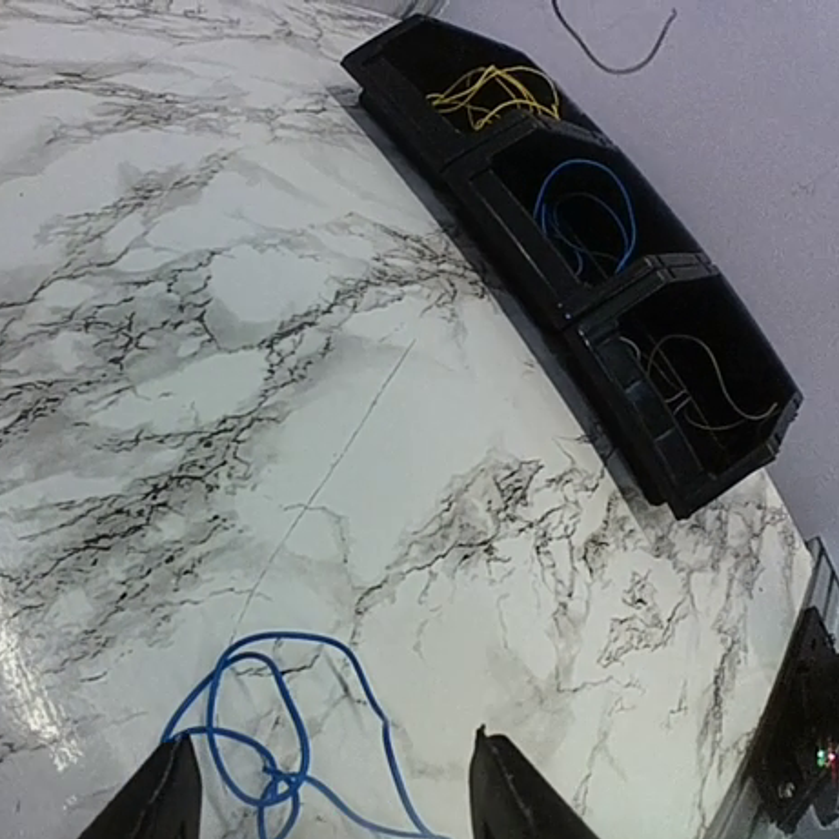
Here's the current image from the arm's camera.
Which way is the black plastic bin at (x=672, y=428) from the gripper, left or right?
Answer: right
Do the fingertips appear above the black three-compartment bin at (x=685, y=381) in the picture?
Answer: no
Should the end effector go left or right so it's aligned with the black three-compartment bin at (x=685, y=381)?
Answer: right
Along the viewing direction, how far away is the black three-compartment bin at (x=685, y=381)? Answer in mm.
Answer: 415 mm
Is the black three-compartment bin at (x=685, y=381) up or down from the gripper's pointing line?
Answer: down
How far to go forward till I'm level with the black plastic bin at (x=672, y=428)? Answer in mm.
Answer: 208 mm
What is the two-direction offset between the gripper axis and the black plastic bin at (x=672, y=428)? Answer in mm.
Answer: right: 180 mm, down: 25 mm
